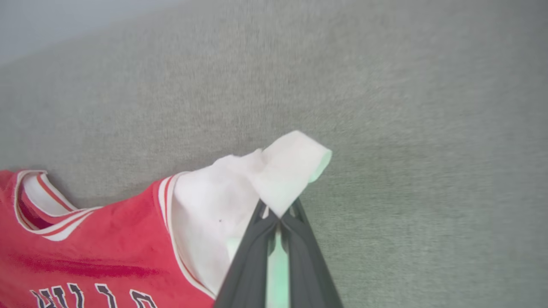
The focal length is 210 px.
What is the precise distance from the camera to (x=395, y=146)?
0.495ft

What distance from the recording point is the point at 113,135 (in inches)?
7.84

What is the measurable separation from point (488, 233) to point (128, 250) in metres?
0.26

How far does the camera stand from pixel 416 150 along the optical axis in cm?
14.8

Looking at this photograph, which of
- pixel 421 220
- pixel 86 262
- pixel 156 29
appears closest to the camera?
pixel 421 220

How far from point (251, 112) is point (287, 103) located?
0.03 meters

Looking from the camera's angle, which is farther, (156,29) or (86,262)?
(156,29)

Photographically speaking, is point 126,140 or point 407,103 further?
point 126,140

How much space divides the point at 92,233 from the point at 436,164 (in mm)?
264

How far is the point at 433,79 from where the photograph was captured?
0.15m

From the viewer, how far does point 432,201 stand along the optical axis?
0.470 ft

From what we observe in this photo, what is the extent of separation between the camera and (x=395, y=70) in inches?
6.22

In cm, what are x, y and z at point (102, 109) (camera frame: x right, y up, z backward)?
(-17.0, 4.5, -20.7)

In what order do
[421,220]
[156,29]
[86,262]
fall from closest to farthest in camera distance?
[421,220], [86,262], [156,29]

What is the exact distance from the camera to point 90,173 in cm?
20.1

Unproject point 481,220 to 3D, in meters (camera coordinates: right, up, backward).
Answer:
(0.142, -0.045, -0.137)

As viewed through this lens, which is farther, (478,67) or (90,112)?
(90,112)

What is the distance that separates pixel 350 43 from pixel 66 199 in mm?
298

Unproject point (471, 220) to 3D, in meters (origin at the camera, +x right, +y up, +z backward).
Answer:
(0.135, -0.046, -0.138)

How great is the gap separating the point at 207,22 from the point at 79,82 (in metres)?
0.16

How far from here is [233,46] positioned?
0.614ft

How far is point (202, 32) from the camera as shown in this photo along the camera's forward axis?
19.7 cm

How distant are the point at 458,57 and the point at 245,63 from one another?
16.6cm
